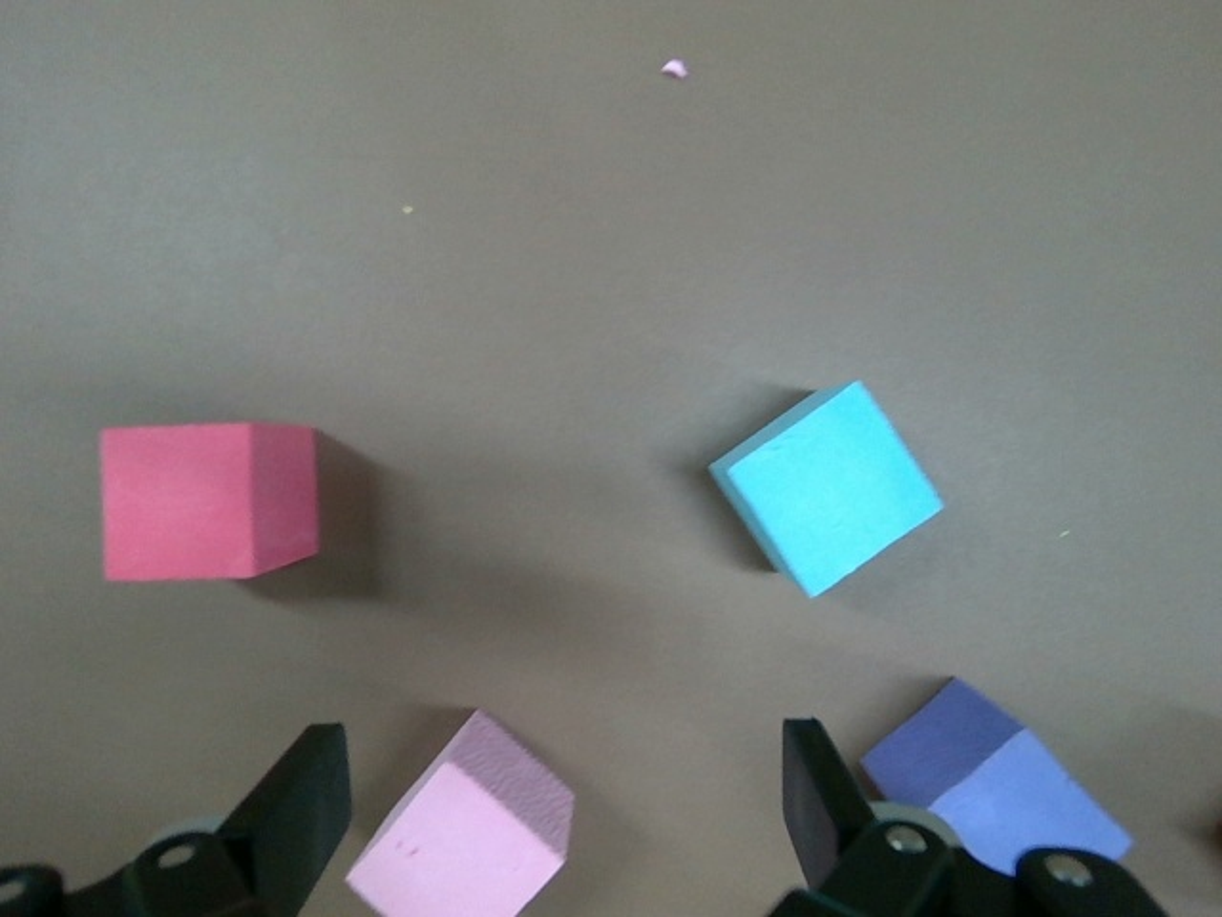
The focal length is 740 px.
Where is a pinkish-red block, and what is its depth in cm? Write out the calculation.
Pixel: (205, 501)
Endpoints: (207, 425), (212, 578)
Span in the image = sqrt((212 - 207)^2 + (578 - 425)^2) = 153 px
Real span: about 5.8 cm
Distance = focal length * real span / span in the image = 740 * 5.8 / 153 = 28.1 cm
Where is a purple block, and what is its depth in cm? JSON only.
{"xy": [965, 763], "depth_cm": 28.3}
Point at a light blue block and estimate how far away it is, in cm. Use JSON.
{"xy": [825, 486], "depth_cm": 27.5}
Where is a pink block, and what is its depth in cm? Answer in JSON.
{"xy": [472, 841], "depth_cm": 28.0}
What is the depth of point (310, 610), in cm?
34.0
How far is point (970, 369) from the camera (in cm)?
33.2
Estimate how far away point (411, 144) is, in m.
0.336
